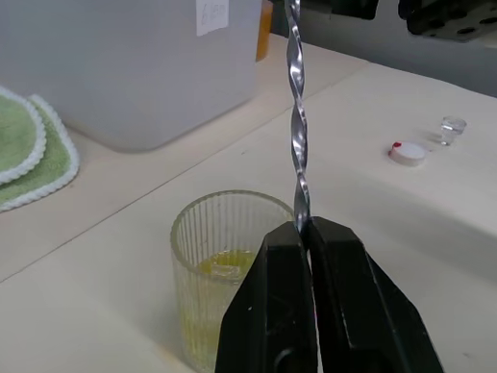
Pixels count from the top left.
Measured across, the white cap at <406, 154> comes to 1.7 inches.
The z-distance from the camera to the white cap at <406, 154> is 16.9 inches.
